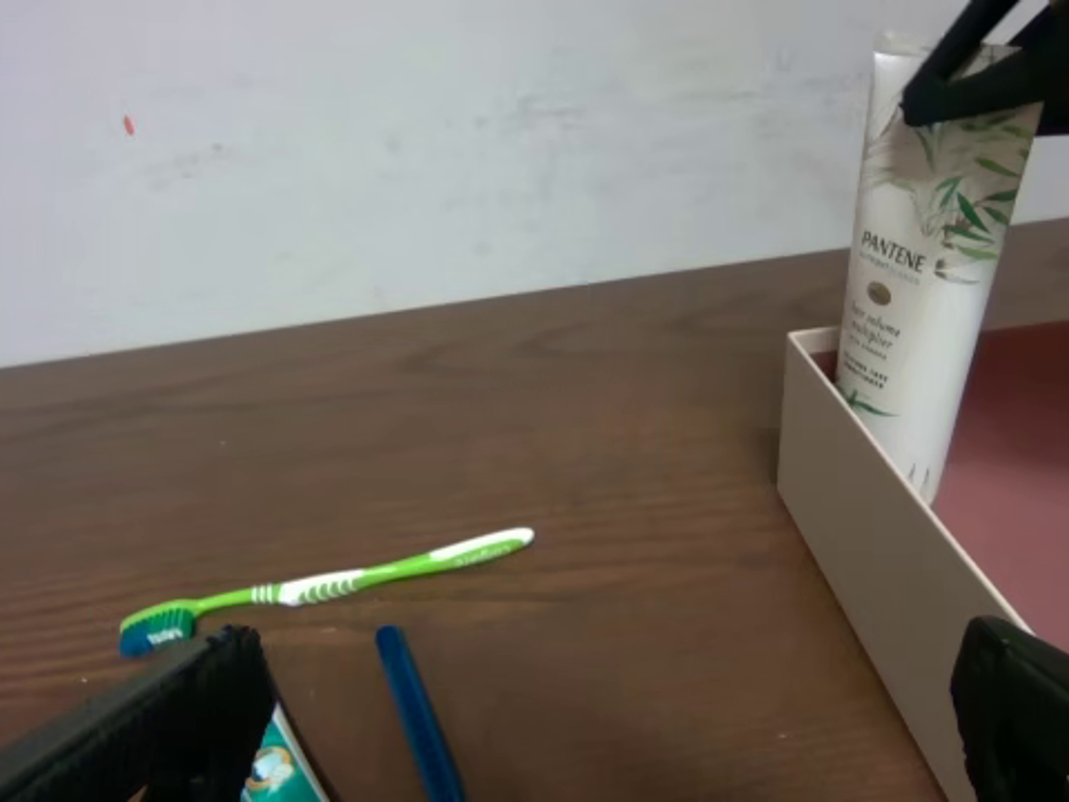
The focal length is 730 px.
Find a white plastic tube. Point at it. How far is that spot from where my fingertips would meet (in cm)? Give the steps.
Where the fingertips would meet: pixel (587, 659), depth ≈ 9.5 cm
White plastic tube: pixel (940, 170), depth ≈ 23.4 cm
Forward = object depth − fingertip depth = 23.4 − 9.5 = 13.9 cm
Right of the fingertips ≈ 11.4 cm
Down from the fingertips ≈ -11.0 cm
Total distance = √(forward² + right² + down²) = √(13.9² + 11.4² + (-11.0)²) = 21.1 cm
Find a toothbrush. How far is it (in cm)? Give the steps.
Pixel: (159, 624)
Edge pixels: (121, 637), (522, 528)
Apparent size = √((522 − 121)² + (637 − 528)²) = 416 px
Physical size ≈ 18.0 cm
Distance from the camera = focal length × physical size / apparent size = 730 × 18.0 / 416 = 31.6 cm
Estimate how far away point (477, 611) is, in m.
0.322
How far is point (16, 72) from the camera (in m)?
0.475
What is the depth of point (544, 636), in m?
0.307
